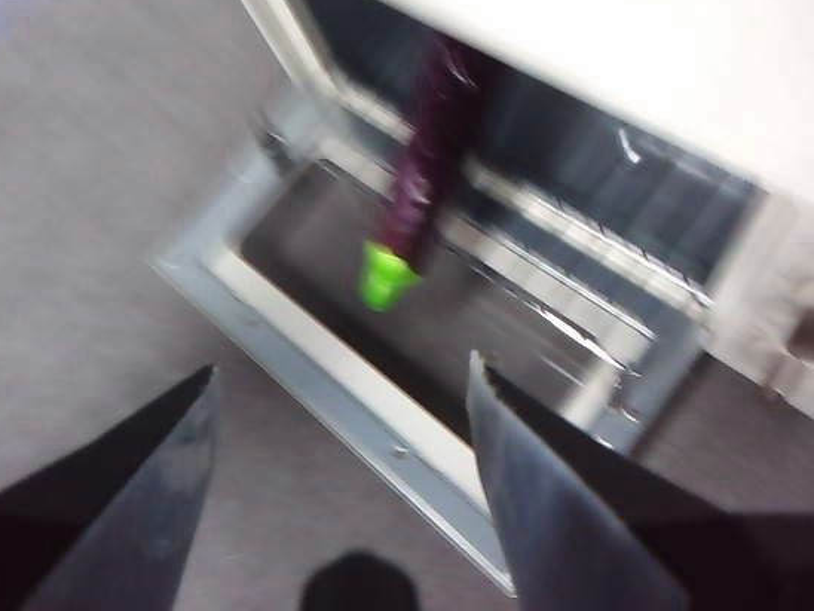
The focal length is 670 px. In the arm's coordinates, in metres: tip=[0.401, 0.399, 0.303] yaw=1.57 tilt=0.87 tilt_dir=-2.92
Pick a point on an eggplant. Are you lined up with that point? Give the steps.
Eggplant: pixel (422, 173)
Where the gripper would land if lowered vertically: (461, 509)
Offset right in the picture ~ -0.003 m
Offset up in the picture ~ 0.153 m
Picture right, in the arm's axes = (cos(yaw), sin(yaw)) = (cos(1.57), sin(1.57)) = (0.001, 1.000)
Picture up, in the arm's axes = (-sin(yaw), cos(yaw)) = (-1.000, 0.001)
Move = offset right * picture right + offset up * picture up = -0.003 * (0.001, 1.000) + 0.153 * (-1.000, 0.001) = (-0.153, -0.003) m
Target = tip + move = (0.401, 0.399) + (-0.153, -0.003) = (0.248, 0.396) m
Distance to move = sqrt((-0.153)**2 + (-0.003)**2) = 0.153 m
Lined up (within 0.02 m)? 0.153 >= 0.02, so no
